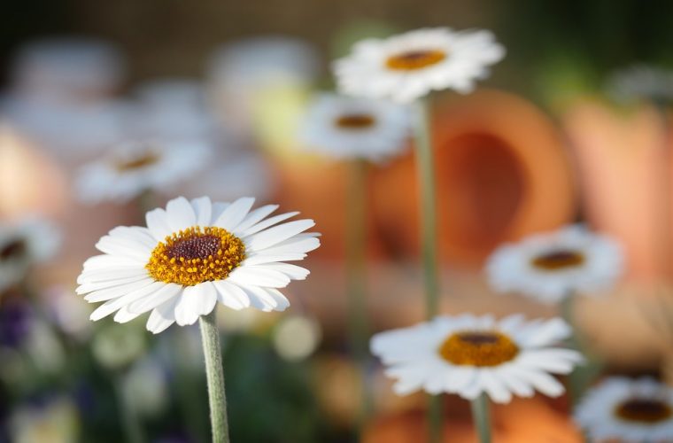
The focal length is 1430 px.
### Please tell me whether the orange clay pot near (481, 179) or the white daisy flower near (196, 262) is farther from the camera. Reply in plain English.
Of the orange clay pot near (481, 179) and the white daisy flower near (196, 262), the more distant from the viewpoint is the orange clay pot.

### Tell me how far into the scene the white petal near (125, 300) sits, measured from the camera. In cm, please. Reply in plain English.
The z-distance from the camera to the white petal near (125, 300) is 28.9cm.

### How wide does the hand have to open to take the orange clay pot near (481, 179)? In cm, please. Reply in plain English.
Width-wise, the orange clay pot near (481, 179) comes in at 11.4cm.

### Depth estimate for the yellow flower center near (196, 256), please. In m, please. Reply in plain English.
The camera is separated from the yellow flower center near (196, 256) by 0.302m.

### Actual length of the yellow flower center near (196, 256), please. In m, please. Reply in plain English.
The overall length of the yellow flower center near (196, 256) works out to 0.021m.

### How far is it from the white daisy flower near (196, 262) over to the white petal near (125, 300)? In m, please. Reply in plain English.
The white petal near (125, 300) lies at a distance from the white daisy flower near (196, 262) of about 0.019m.

